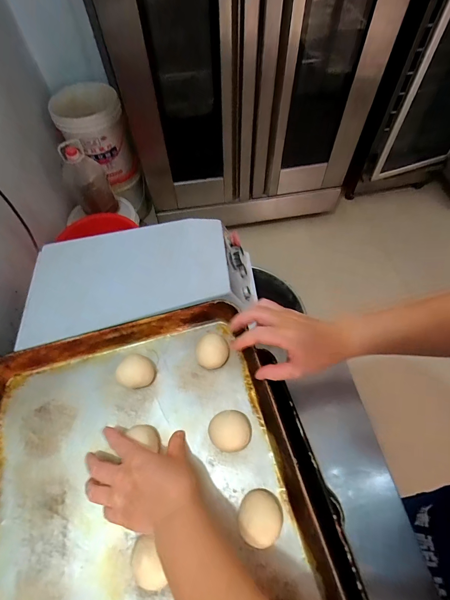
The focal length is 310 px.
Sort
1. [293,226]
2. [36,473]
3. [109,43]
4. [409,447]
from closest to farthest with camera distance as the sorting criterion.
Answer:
[36,473]
[109,43]
[409,447]
[293,226]

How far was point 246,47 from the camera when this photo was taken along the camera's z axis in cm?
139.7

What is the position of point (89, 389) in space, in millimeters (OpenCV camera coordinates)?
(-212, 141, 485)

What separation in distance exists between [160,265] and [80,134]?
1.06m

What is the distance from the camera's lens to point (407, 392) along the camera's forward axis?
4.460 feet

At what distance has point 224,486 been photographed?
0.42m

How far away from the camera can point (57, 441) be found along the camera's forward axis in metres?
0.45

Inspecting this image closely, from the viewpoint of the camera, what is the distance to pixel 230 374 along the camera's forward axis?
48.6 centimetres

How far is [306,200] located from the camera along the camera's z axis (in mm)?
1709

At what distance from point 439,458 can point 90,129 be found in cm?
208.2

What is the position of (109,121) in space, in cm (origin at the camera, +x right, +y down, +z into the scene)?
(-52.6, -81.3, 141.6)

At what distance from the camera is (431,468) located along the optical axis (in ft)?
4.31

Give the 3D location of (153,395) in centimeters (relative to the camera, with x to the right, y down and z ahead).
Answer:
(-11.1, 14.7, 47.9)

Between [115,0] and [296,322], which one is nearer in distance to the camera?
[296,322]

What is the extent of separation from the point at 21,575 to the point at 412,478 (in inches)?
57.71

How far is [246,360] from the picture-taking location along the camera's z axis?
1.622 feet

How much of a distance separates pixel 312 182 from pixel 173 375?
4.724 feet

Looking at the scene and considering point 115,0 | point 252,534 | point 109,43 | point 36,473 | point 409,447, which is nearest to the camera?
point 252,534

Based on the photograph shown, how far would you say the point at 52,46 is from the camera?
4.611 feet

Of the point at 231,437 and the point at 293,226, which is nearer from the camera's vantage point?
the point at 231,437

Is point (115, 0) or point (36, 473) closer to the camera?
point (36, 473)

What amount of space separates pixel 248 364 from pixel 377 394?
1154 millimetres

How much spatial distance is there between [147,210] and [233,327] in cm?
162.4
